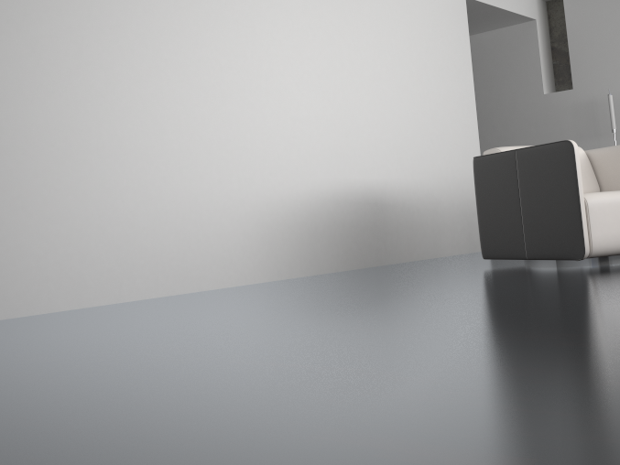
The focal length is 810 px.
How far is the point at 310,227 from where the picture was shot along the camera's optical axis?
532cm

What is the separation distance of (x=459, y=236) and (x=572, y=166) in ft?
8.71

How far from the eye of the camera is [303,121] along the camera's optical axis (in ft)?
17.4

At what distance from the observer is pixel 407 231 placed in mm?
6124

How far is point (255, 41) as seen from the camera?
197 inches

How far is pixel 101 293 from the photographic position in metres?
4.13

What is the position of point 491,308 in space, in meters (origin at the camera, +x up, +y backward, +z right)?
(-0.25, -2.73, 0.61)

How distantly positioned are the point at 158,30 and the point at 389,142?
2.19m

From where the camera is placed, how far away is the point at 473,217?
6852 mm

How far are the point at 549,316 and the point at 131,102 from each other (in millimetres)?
2683

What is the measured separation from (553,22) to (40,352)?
23.4 feet

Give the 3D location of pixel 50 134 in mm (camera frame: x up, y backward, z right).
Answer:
(482, -3937, -1266)

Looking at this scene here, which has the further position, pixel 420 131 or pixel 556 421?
pixel 420 131

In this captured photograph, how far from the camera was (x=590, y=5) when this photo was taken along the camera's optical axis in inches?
302

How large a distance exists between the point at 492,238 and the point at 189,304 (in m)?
1.87

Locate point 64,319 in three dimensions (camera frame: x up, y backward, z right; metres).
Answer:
(-0.36, -3.54, -1.05)

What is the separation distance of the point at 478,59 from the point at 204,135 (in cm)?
475

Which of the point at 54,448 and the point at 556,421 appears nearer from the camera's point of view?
the point at 556,421

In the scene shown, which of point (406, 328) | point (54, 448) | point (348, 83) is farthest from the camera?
point (348, 83)

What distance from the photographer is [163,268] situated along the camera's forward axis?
4.42m

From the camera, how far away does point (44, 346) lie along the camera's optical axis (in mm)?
2628

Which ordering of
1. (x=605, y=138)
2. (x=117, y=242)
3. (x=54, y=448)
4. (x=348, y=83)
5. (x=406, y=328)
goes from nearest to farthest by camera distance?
1. (x=54, y=448)
2. (x=406, y=328)
3. (x=117, y=242)
4. (x=348, y=83)
5. (x=605, y=138)

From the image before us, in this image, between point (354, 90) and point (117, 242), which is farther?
point (354, 90)
